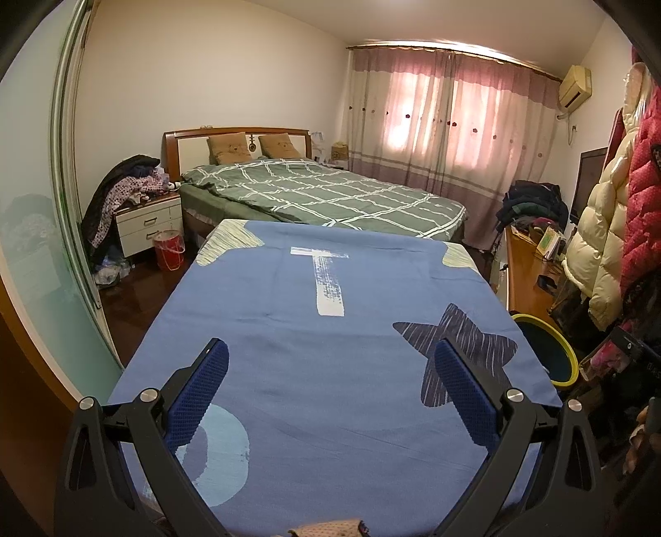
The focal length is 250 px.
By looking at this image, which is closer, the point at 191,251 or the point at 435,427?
the point at 435,427

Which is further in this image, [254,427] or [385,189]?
[385,189]

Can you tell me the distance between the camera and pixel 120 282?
148.0 cm

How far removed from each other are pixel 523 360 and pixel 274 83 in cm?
321.1

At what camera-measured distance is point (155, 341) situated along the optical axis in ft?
0.865

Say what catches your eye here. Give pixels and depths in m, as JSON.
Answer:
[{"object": "blue cloth", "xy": [330, 310], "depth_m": 0.370}, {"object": "red bucket", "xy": [168, 250], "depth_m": 1.615}, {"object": "green checked quilt", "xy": [322, 193], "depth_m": 1.747}]

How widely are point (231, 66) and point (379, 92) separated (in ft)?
6.597

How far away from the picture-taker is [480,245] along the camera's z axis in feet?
8.834

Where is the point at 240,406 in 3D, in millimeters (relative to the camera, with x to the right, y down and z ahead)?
(-88, 134, 219)

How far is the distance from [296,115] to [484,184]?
247.0 centimetres

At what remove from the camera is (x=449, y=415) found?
227mm

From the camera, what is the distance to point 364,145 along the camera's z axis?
3.264 meters

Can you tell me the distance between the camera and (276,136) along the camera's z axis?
255.3 cm

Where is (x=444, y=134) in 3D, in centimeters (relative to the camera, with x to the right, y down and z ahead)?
(143.2, -169.8, 256.3)

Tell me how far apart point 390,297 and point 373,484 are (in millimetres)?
297

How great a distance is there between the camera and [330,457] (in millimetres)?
185

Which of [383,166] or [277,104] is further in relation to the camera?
[383,166]

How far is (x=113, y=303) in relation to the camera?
128.0 cm
